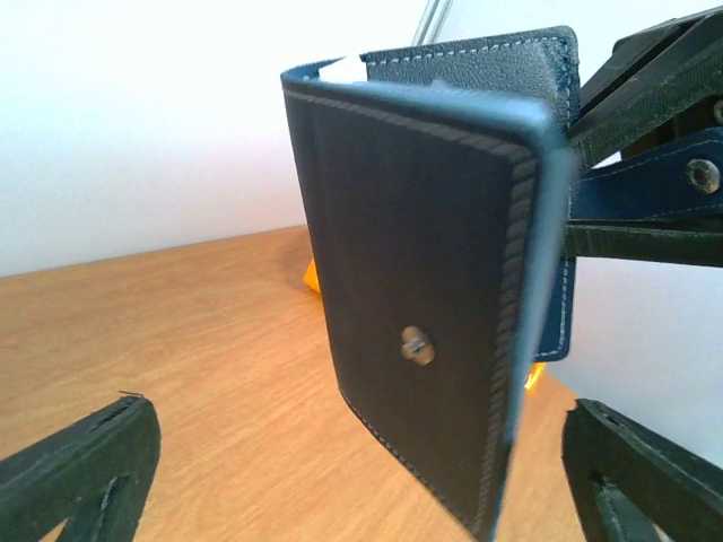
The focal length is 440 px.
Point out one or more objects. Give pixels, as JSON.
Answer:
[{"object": "card holder", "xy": [418, 282]}]

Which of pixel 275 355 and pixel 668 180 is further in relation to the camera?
pixel 275 355

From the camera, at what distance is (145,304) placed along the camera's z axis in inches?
20.92

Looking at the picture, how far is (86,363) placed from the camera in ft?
1.43

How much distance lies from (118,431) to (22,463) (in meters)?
0.02

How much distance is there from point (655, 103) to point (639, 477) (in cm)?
8.8

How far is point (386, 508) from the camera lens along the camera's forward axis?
422mm

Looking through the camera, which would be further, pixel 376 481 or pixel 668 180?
pixel 376 481

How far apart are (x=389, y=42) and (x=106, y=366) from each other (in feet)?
2.11

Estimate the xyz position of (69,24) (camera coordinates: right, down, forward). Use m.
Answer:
(-0.268, -0.226, 0.407)

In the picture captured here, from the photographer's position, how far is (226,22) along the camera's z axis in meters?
0.52

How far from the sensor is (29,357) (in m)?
0.42

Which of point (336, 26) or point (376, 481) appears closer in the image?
point (376, 481)

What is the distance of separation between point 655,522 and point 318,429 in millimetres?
433

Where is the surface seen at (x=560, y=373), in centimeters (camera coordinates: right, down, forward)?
(35.0, 18.2, 75.9)

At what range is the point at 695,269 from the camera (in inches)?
24.48

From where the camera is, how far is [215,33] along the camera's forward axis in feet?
1.69

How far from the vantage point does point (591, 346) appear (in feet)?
2.37
